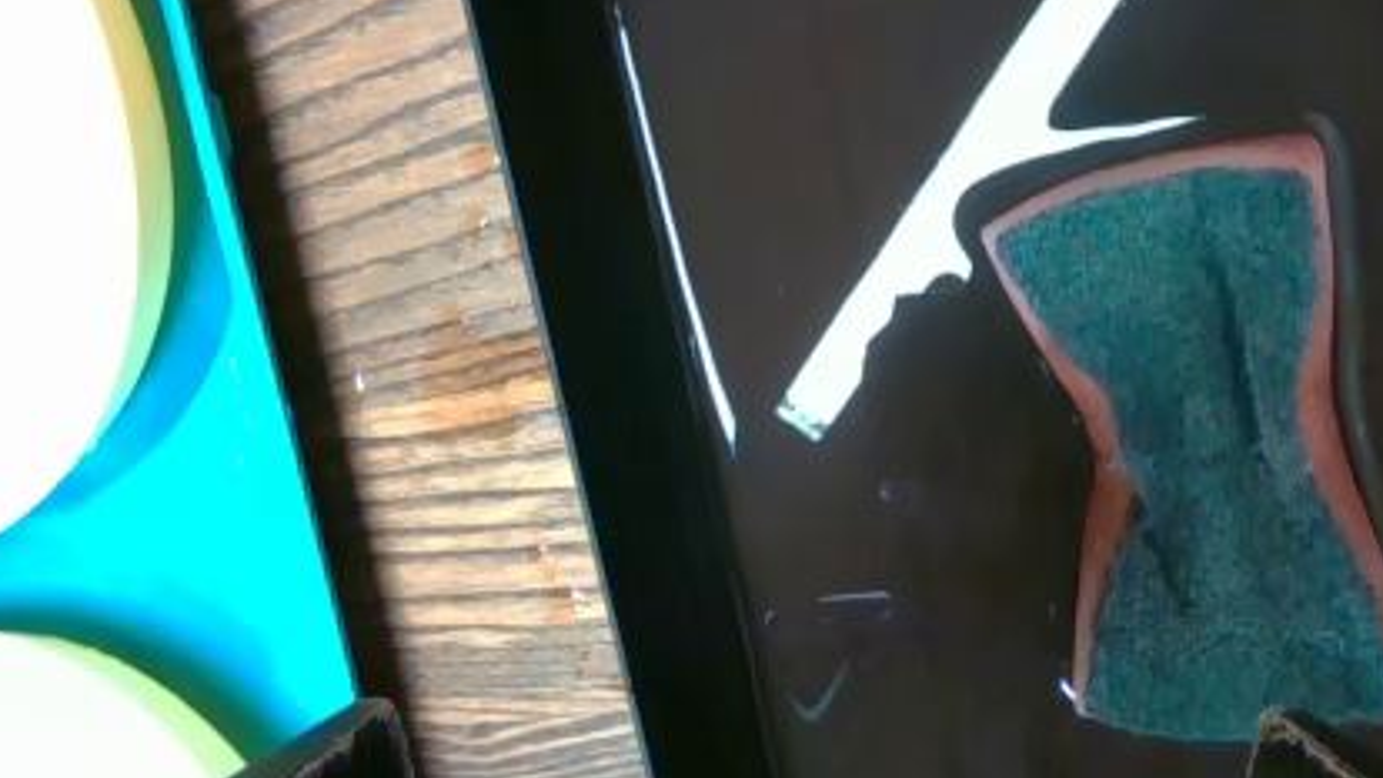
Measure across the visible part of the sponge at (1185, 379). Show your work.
Physical size ≈ 9.1 cm
Edges: (1147, 159), (1247, 738)
Size in pixels = √((1247 - 1147)² + (738 - 159)²) = 588 px
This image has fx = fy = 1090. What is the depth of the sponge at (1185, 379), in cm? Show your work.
Depth = focal length × physical size / size in pixels = 1090 × 9.1 / 588 = 16.9 cm
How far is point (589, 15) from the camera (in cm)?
19.7
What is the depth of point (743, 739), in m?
0.210
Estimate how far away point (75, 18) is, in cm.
21.0
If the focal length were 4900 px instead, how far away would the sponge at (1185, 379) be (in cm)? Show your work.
Depth = focal length × physical size / size in pixels = 4900 × 9.1 / 588 = 75.8 cm
